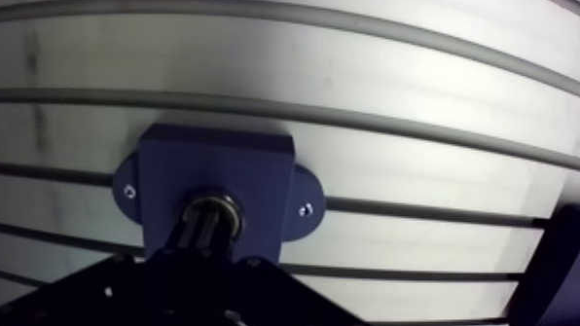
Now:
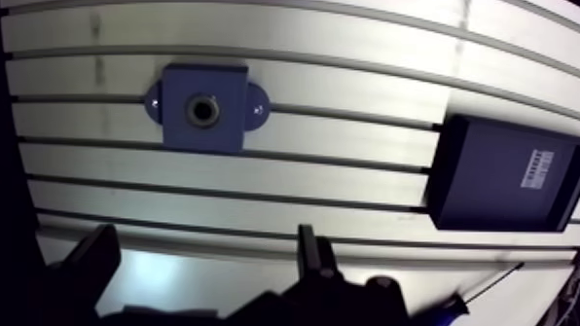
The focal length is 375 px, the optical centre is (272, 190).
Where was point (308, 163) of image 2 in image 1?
[368, 279]
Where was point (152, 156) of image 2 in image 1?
hidden
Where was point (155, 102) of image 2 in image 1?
[128, 189]
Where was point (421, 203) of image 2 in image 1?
[502, 314]
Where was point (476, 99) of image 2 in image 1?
out of view
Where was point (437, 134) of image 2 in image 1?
[540, 232]
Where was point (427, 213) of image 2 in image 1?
[506, 323]
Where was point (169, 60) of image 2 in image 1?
[153, 119]
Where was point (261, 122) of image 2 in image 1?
[309, 229]
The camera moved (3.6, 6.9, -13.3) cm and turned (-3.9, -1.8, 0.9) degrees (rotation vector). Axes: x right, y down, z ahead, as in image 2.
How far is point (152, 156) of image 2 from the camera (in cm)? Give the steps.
Match in image 1: hidden, so can't triangulate
Depth ≈ 37.2 cm
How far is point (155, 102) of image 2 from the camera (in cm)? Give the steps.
Match in image 1: (128, 189)
Lens distortion: too large to triangulate
Depth ≈ 33.4 cm
